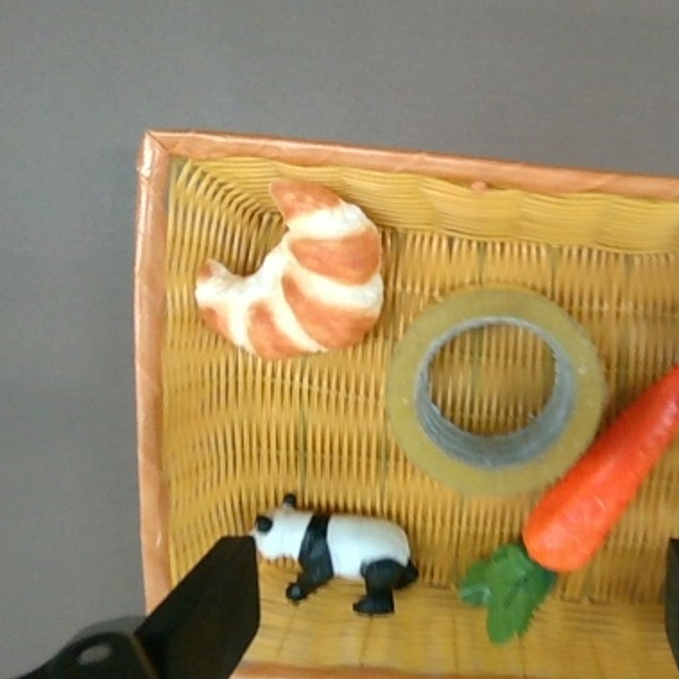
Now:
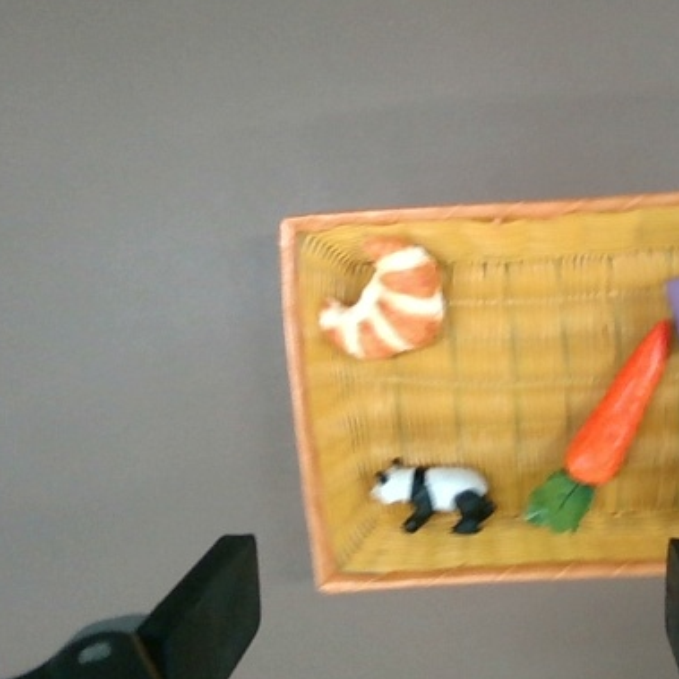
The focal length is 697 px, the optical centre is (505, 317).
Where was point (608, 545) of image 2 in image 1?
[567, 656]
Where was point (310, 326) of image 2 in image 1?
[179, 299]
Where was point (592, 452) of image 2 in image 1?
[561, 529]
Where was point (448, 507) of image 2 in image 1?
[353, 575]
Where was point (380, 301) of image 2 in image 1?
[287, 280]
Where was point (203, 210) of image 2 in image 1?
[41, 95]
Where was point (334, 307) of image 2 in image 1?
[217, 275]
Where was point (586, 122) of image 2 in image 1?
[628, 55]
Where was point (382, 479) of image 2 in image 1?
[265, 525]
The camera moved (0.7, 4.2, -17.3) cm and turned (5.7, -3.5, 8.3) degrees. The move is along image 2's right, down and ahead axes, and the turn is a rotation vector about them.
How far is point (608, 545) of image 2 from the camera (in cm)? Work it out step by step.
Match in image 1: (567, 656)
Lens distortion: small
Without the rotation = (567, 656) rotated by (-5.7, 3.5, -8.3) degrees = (672, 733)
Shift in y = 733 - 545 = 188 px
Pixels from centre = 733 - 317 = 416 px
Depth = (focal length * move down - pixels from centre * move ahead) / shift = (697 * 4.2 - 416 * (-17.3)) / 188 = (2927.4 - (-7196.8)) / 188 = 10124.2 / 188 = 53.9 cm
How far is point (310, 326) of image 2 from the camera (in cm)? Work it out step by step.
Match in image 1: (179, 299)
Lens distortion: small
Without the rotation = (179, 299) rotated by (-5.7, 3.5, -8.3) degrees = (233, 411)
Shift in y = 411 - 326 = 85 px
Pixels from centre = 411 - 317 = 94 px
Depth = (focal length * move down - pixels from centre * move ahead) / shift = (697 * 4.2 - 94 * (-17.3)) / 85 = (2927.4 - (-1626.2)) / 85 = 4553.6 / 85 = 53.6 cm
